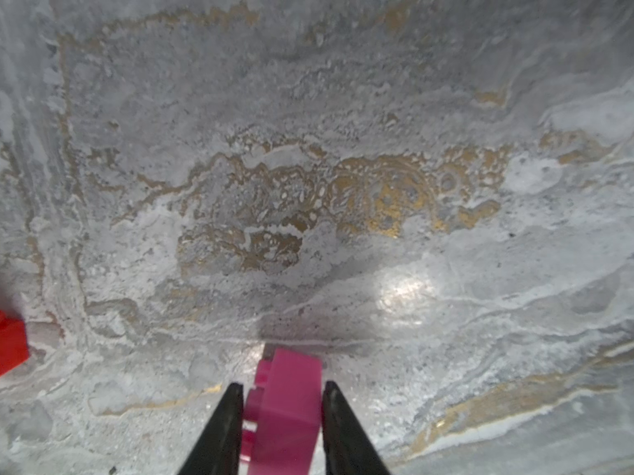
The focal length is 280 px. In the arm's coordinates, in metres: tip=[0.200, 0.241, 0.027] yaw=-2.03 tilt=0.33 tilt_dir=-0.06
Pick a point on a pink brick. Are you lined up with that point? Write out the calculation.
Pink brick: at (286, 418)
Going straight down, the gripper lands at: (286, 398)
Error right in the picture ≈ 0.002 m
Error up in the picture ≈ 0.005 m, ignoring height (the point only appears below the landing spot because of the viewpoint)
Picture right, in the arm's axes = (cos(yaw), sin(yaw)) = (cos(-2.03), sin(-2.03)) = (-0.443, -0.896)
Picture up, in the arm's axes = (-sin(yaw), cos(yaw)) = (0.896, -0.443)
Move = error right × picture right + error up × picture up = 0.002 × (-0.443, -0.896) + 0.005 × (0.896, -0.443) = (0.004, -0.004) m
Goal = tip + move = (0.200, 0.241) + (0.004, -0.004) = (0.204, 0.237) m
Length of the move = √(0.004² + (-0.004)²) = 0.006 m
Lined up (within 0.02 m)? 0.006 < 0.02, so yes
